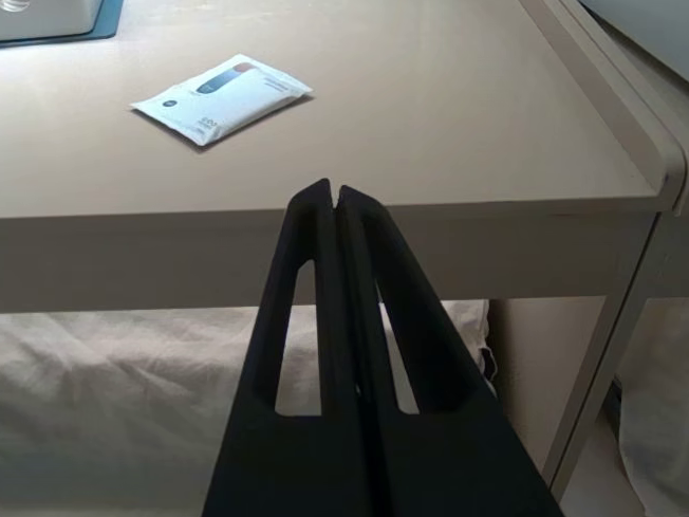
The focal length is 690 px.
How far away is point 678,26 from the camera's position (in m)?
0.583

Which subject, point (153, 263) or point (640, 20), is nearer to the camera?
point (153, 263)

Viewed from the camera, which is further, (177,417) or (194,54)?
(177,417)

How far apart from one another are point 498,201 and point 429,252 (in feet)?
0.195

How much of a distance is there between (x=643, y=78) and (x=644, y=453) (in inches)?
19.68

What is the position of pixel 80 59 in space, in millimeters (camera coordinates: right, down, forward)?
(-254, -190, 641)

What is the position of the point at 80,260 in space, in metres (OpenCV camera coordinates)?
(-0.190, 0.002, 0.485)

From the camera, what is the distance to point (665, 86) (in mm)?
604

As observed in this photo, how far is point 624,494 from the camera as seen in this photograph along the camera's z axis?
0.874 meters

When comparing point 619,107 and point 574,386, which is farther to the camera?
point 574,386

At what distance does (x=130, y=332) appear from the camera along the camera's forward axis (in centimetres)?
79.2

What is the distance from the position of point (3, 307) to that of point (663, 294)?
1.674 feet

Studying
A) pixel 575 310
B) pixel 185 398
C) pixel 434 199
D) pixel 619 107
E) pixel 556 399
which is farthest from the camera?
pixel 185 398

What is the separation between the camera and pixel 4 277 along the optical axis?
0.491 meters

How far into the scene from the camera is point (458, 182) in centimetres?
49.4

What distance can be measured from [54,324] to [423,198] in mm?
521

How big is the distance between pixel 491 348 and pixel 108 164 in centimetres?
52.1

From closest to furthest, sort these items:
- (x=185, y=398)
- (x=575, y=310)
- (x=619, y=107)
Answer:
(x=619, y=107) < (x=575, y=310) < (x=185, y=398)

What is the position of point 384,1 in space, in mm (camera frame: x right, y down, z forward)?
(41, -276, 748)

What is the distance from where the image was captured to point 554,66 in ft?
2.077

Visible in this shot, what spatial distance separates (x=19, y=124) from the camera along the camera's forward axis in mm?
551

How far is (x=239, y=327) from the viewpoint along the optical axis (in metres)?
0.793

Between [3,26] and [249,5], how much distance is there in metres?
0.255
